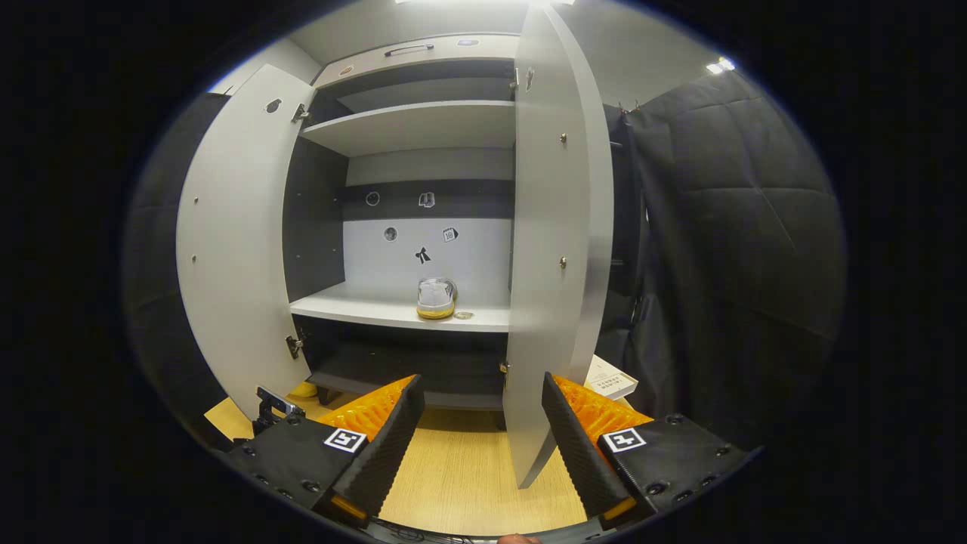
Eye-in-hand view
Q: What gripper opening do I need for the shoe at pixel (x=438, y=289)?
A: 0.066 meters
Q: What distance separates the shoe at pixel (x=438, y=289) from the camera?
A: 0.413 meters
